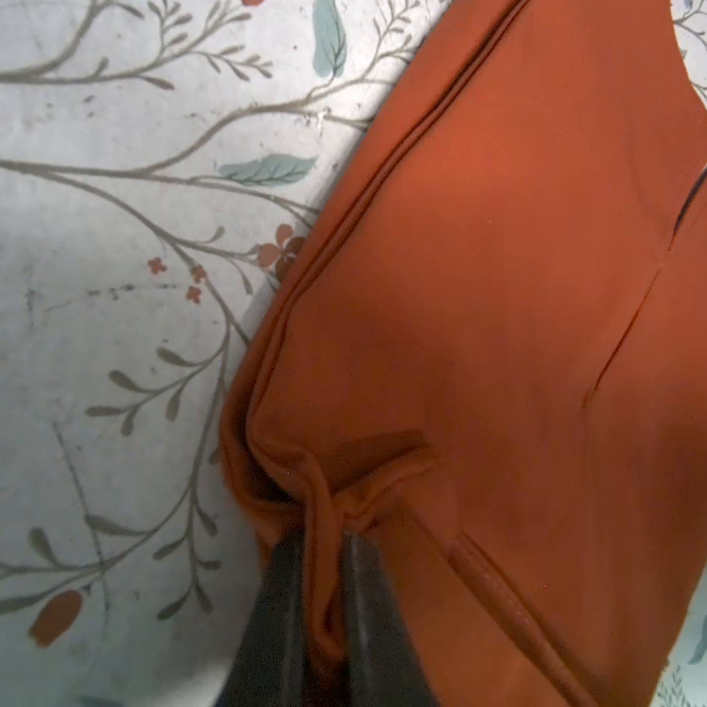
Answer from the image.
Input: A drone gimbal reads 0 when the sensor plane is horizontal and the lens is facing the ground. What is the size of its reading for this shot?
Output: ~33 degrees.
